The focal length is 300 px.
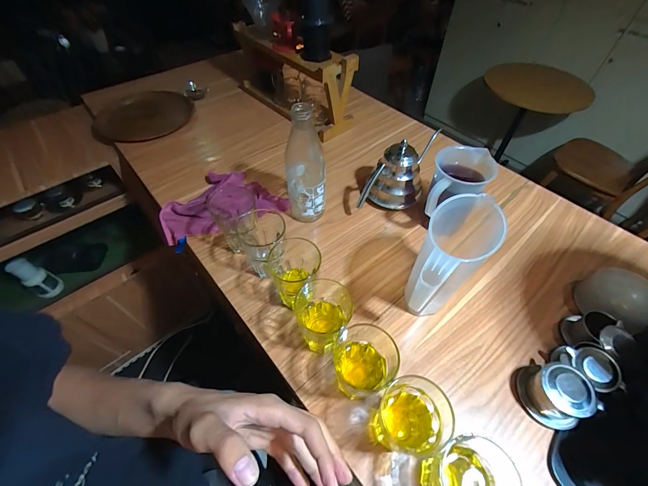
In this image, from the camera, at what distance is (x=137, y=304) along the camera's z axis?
1.29 metres

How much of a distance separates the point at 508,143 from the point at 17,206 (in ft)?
9.07

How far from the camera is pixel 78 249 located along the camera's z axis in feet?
3.88

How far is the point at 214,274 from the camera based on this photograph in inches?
24.57

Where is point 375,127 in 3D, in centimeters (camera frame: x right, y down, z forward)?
(17.2, -38.3, 97.6)

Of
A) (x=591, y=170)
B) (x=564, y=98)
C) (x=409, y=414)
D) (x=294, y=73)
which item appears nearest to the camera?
(x=409, y=414)

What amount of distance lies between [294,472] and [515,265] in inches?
23.22

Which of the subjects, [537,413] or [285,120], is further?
[285,120]

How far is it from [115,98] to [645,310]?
1.52 metres

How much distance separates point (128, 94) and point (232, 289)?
88.9 cm

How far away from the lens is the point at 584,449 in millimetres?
443

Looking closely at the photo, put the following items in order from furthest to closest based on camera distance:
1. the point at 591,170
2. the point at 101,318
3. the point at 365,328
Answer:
the point at 591,170
the point at 101,318
the point at 365,328

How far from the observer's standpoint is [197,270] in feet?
4.54

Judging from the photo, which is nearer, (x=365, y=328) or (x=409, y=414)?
(x=409, y=414)

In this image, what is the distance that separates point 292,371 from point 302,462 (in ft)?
0.71

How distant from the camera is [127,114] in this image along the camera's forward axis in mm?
1023

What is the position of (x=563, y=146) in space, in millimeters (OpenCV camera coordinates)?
(1647, -663, 2020)

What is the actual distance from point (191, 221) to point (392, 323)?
1.648 feet

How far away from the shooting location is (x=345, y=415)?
470 mm

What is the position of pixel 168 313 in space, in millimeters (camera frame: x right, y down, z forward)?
(-759, 345, 1477)

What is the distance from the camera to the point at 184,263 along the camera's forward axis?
134.8 cm

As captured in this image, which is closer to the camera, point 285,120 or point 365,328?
point 365,328

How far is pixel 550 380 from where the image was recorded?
443mm
